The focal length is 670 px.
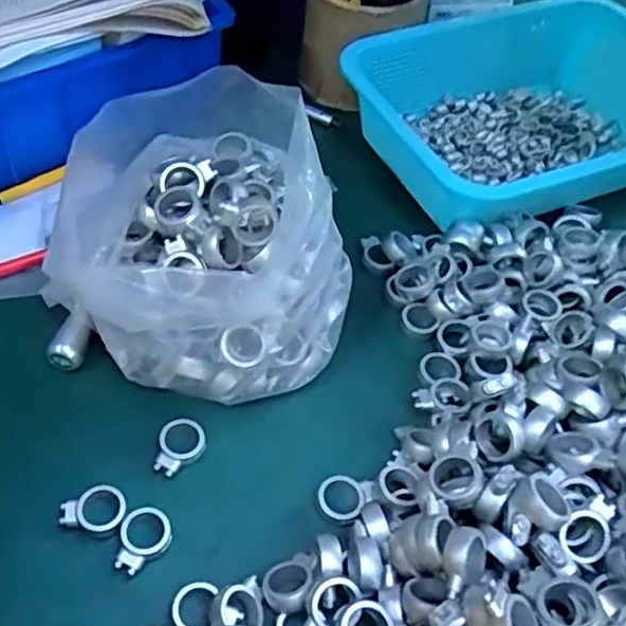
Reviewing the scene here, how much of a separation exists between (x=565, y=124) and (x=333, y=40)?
207mm

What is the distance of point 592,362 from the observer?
400mm

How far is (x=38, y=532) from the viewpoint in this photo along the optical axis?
340mm

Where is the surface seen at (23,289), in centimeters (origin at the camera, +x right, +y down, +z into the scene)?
(-19.6, -1.6, 43.6)

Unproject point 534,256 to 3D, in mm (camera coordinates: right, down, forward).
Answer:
(149, -38, 467)

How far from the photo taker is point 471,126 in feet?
1.842

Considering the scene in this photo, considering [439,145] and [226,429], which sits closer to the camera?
[226,429]

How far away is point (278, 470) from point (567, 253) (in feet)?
0.825

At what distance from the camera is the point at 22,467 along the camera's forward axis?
14.32 inches

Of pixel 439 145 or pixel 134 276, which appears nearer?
pixel 134 276

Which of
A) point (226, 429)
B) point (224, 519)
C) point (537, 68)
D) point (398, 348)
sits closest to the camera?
point (224, 519)

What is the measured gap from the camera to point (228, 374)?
370 millimetres

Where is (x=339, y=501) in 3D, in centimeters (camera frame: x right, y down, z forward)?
(1.4, 10.4, 36.3)

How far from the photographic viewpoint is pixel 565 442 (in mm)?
367

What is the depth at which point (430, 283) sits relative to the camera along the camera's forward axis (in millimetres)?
444

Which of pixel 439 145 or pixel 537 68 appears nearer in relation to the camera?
pixel 439 145

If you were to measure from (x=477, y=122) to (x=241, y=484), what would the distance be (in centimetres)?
36.8

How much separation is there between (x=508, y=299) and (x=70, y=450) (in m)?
0.300

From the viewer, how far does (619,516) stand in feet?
1.083

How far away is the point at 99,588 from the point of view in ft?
1.058

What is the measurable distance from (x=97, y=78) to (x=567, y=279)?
355mm

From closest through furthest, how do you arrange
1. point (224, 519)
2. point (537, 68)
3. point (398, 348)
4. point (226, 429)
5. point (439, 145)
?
point (224, 519) → point (226, 429) → point (398, 348) → point (439, 145) → point (537, 68)

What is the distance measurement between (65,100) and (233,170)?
0.546ft
